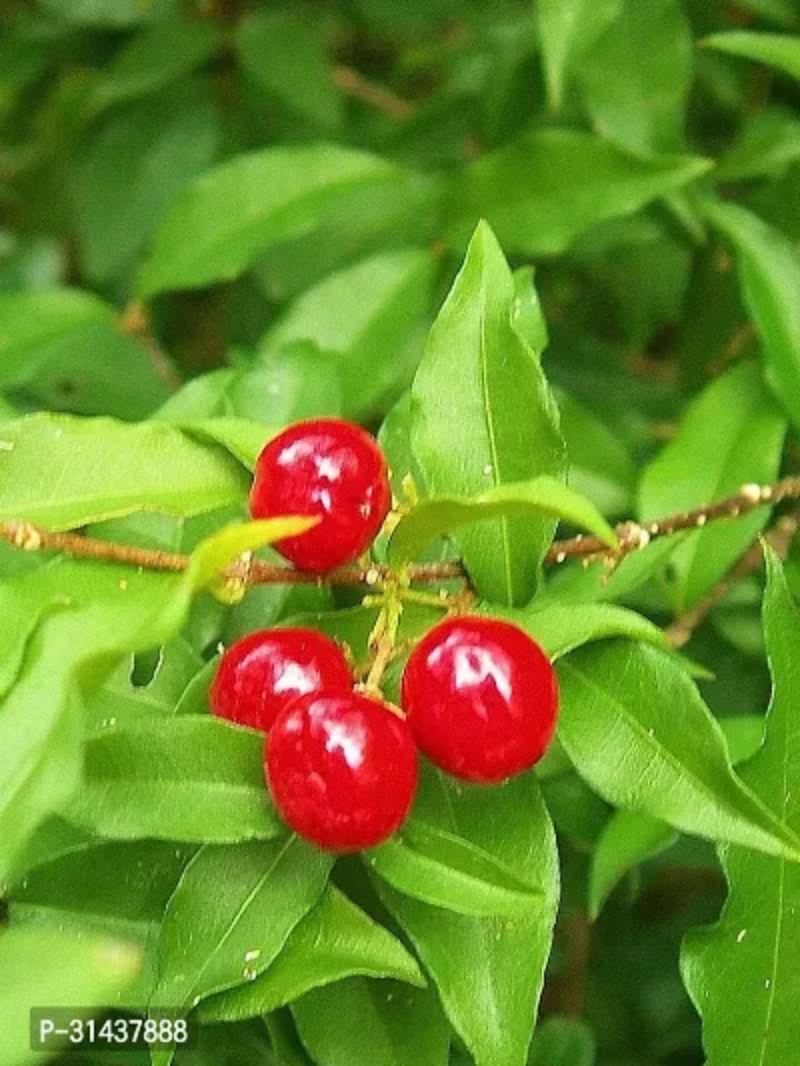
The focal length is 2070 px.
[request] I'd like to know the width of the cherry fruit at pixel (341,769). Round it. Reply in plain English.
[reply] Just about 1 centimetre.
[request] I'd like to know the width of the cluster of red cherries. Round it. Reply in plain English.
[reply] Just about 3 centimetres.
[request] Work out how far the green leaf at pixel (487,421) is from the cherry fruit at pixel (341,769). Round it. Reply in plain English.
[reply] Approximately 4 centimetres.
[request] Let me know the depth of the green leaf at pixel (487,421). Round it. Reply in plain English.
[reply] Looks like 18 centimetres.
